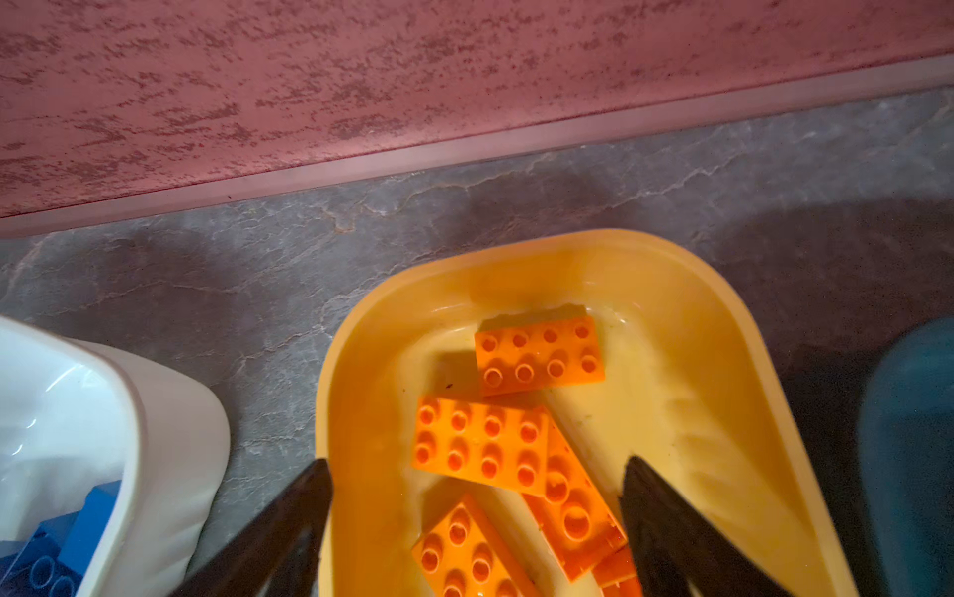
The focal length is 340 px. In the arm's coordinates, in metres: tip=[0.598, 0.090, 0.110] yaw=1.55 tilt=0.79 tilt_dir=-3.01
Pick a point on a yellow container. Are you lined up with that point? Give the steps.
Yellow container: at (336, 413)
Going straight down, the gripper lands at: (488, 451)
Error right in the picture: about -0.055 m
Error up in the picture: about 0.017 m
Picture right, in the arm's axes = (cos(yaw), sin(yaw)) = (cos(1.55), sin(1.55)) = (0.021, 1.000)
Picture up, in the arm's axes = (-sin(yaw), cos(yaw)) = (-1.000, 0.021)
Move = error right * picture right + error up * picture up = -0.055 * (0.021, 1.000) + 0.017 * (-1.000, 0.021) = (-0.018, -0.055) m
New position = tip + move = (0.598, 0.090) + (-0.018, -0.055) = (0.580, 0.035) m
Distance to move = sqrt((-0.018)^2 + (-0.055)^2) = 0.058 m
Lined up (within 0.02 m)? 0.058 >= 0.02, so no
